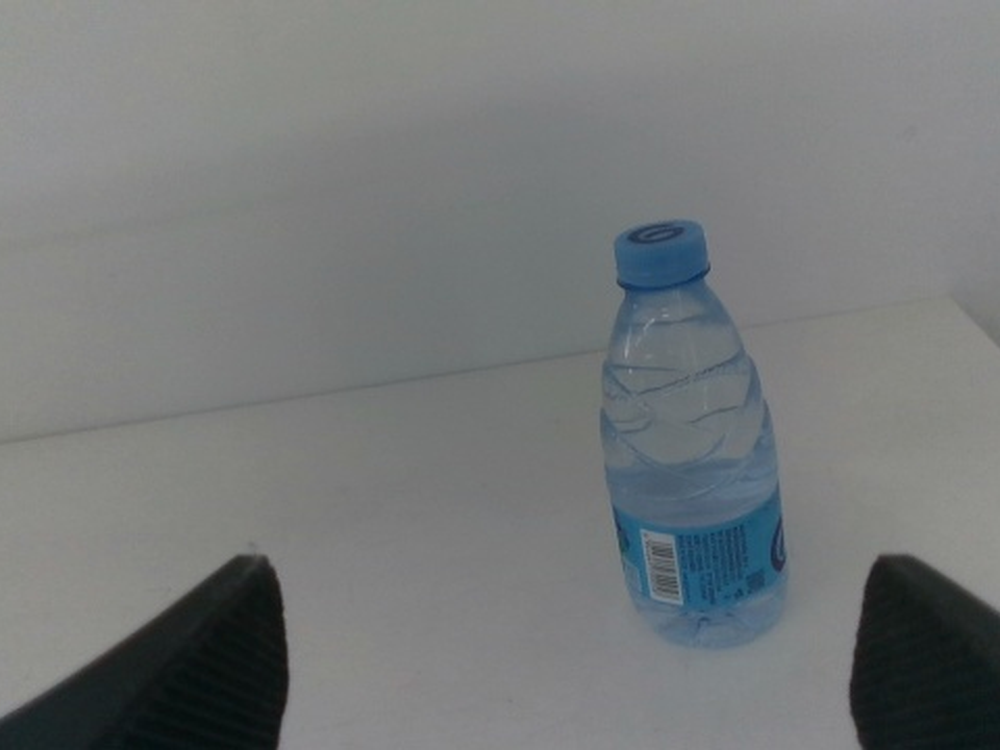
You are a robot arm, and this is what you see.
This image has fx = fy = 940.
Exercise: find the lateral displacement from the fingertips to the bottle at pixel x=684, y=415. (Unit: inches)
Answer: 2.0 in to the right.
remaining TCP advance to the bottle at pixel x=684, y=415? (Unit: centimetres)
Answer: Around 20.3 cm.
